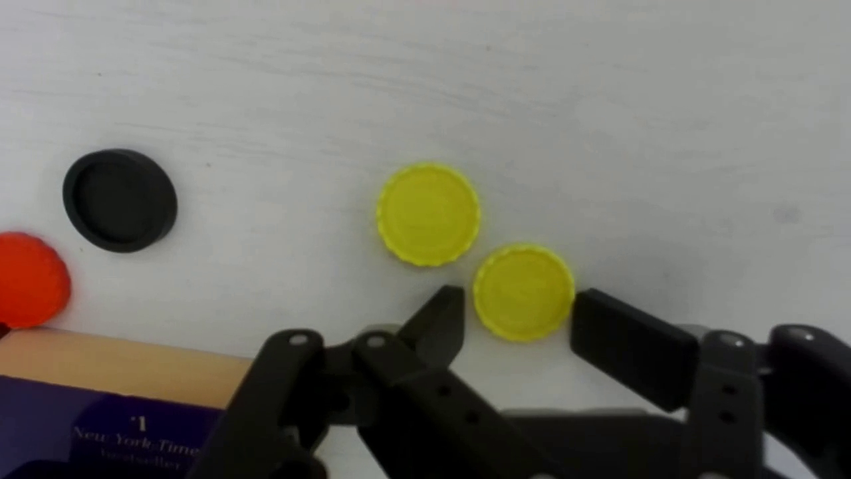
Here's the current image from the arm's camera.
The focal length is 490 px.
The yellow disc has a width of 3 centimetres.
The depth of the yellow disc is 15 centimetres.
